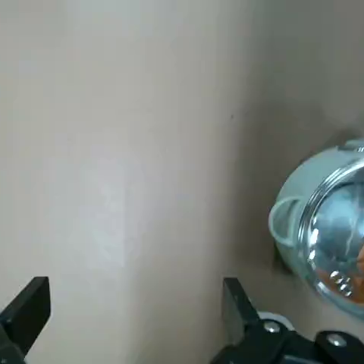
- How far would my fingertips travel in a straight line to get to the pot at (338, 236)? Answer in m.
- 0.450 metres.
